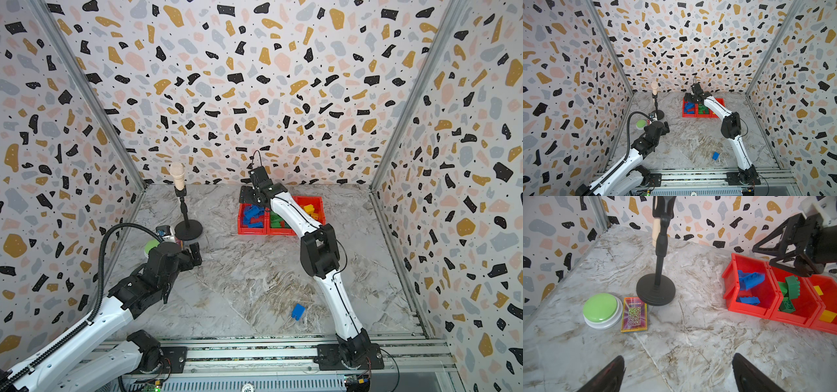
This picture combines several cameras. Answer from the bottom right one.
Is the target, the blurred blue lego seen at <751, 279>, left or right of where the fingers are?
right
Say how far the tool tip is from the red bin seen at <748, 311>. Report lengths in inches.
11.8 in
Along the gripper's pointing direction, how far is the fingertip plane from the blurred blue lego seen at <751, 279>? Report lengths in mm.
243 mm
